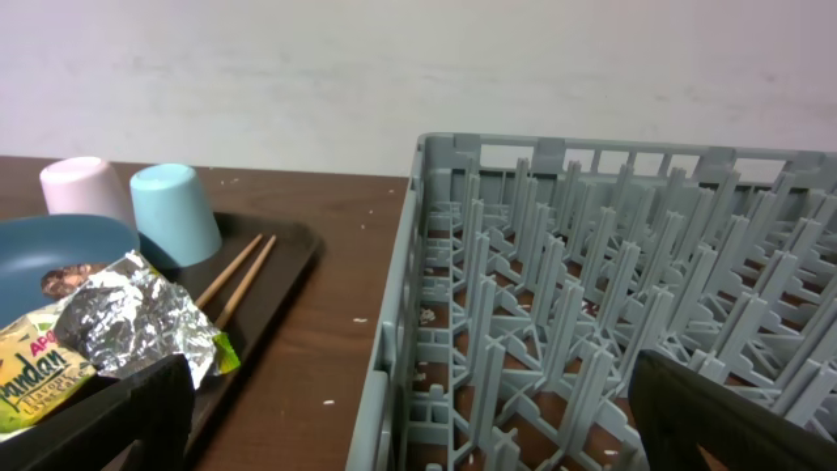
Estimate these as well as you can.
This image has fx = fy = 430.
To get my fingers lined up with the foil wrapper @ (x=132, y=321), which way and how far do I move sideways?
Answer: 0.18 m left
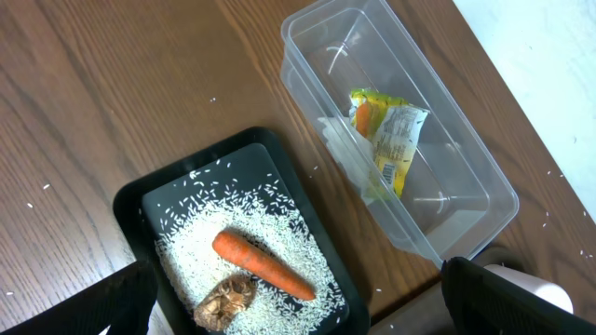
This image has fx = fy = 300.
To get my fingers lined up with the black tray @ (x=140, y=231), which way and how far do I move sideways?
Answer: 0.18 m left
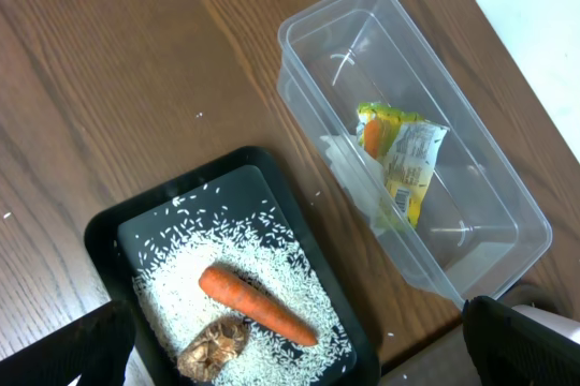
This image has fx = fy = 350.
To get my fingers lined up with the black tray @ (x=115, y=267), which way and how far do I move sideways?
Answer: 0.18 m left
